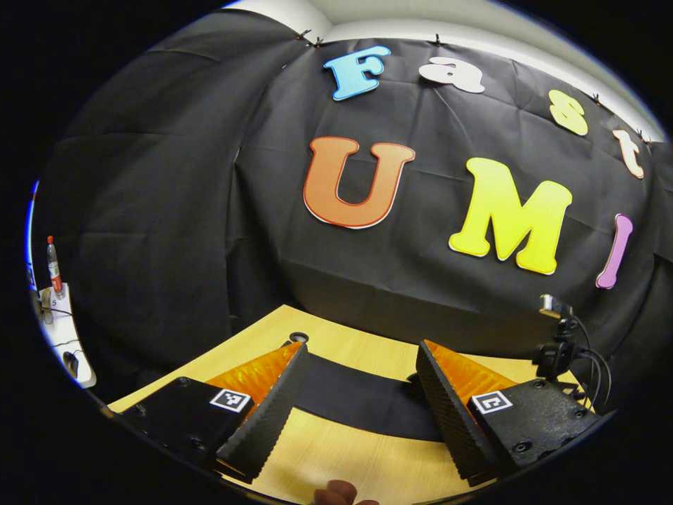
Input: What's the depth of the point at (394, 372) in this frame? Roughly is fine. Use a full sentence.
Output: The camera is separated from the point at (394, 372) by 48 cm.
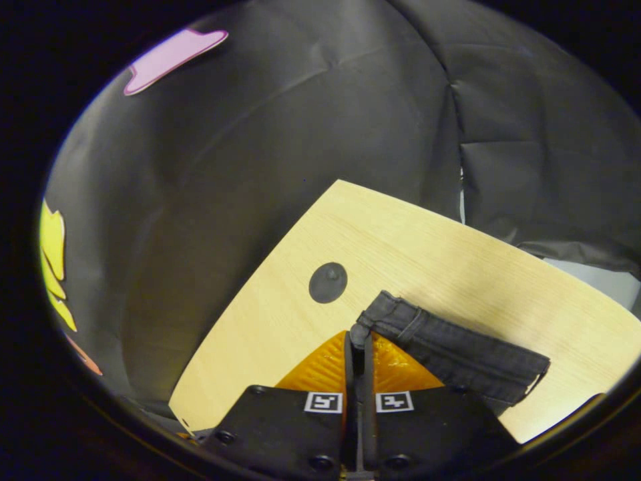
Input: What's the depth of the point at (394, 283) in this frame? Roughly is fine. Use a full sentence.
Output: The camera is separated from the point at (394, 283) by 19 cm.
